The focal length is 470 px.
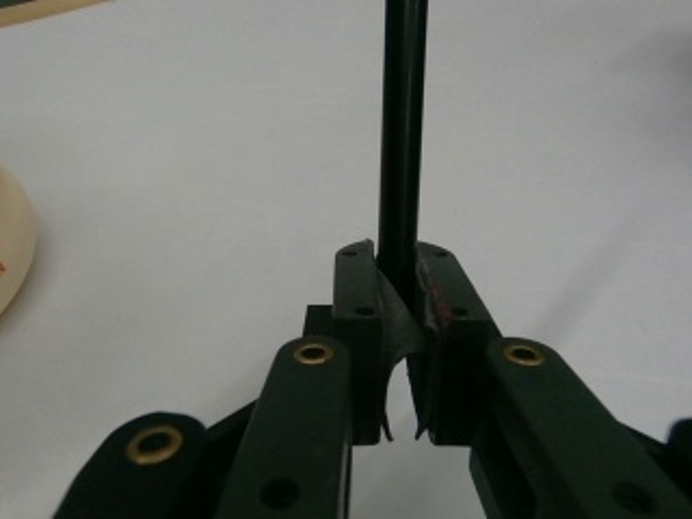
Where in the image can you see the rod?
(403, 130)

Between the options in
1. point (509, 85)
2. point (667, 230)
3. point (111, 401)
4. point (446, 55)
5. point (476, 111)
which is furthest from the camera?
point (446, 55)

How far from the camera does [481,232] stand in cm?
17.6

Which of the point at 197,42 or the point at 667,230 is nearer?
the point at 667,230

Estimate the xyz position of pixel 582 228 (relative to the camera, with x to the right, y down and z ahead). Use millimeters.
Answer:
(91, -12, 180)

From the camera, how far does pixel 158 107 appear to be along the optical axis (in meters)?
0.231

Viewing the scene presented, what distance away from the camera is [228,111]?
9.05 inches

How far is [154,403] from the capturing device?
12.5cm

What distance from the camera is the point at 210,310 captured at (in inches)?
5.80

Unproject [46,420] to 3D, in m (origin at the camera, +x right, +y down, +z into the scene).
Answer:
(-0.078, 0.042, 0.121)

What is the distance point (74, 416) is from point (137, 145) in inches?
4.99

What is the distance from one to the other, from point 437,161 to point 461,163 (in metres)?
0.010

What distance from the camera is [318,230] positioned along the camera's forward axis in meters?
0.174

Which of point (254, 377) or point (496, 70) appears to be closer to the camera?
point (254, 377)

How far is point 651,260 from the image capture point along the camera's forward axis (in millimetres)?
169

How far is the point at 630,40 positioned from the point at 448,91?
0.509ft

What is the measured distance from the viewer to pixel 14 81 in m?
0.245

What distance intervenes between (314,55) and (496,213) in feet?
0.522
